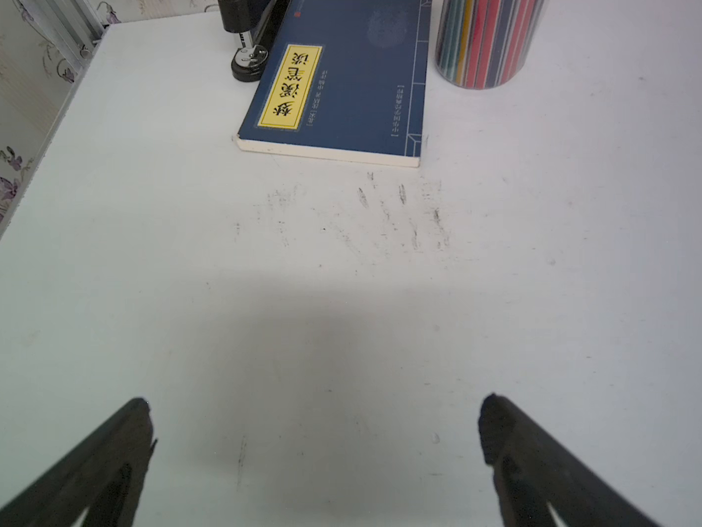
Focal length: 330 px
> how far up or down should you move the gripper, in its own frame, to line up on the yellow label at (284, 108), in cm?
up by 4.8 cm
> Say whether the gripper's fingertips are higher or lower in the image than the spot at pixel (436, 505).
higher
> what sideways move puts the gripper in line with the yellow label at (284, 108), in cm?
left by 2.9 cm
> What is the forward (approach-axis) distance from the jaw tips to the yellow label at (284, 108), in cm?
19.7 cm
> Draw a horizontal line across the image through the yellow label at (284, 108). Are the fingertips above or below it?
below
